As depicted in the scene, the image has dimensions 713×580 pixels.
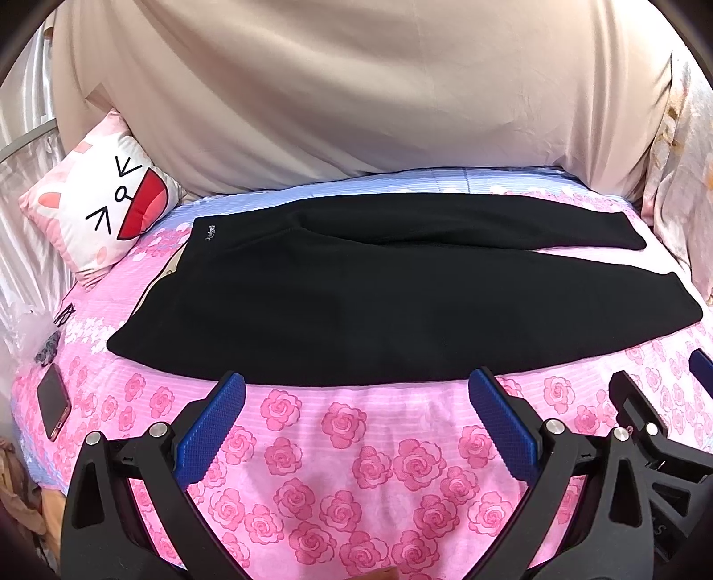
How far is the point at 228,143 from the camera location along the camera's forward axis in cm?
45.8

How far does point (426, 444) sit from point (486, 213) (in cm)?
33.5

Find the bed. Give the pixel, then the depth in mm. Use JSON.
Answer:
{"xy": [339, 446], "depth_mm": 180}

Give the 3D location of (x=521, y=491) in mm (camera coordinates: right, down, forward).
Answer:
(118, 143, 128)

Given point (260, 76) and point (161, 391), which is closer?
point (161, 391)

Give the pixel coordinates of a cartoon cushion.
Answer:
(102, 200)

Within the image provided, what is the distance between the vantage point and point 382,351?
0.237 metres

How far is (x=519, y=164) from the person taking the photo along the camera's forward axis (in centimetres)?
47.5

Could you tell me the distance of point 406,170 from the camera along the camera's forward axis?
1.749 feet

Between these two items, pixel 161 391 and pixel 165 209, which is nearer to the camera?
pixel 161 391

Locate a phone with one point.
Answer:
(52, 401)

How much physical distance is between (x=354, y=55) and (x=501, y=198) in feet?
1.110

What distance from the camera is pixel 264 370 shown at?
0.766ft

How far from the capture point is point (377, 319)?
0.262 m

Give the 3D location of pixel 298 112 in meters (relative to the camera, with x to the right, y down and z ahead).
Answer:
(-0.098, -0.307, 0.394)

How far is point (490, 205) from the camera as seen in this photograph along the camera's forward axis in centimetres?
38.9

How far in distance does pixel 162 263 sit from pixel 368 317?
407 millimetres

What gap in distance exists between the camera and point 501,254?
0.304 m

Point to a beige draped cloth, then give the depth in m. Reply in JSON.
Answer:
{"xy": [356, 89], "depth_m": 0.346}

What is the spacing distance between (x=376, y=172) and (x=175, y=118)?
46.2 cm

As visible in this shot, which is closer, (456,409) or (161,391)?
(456,409)
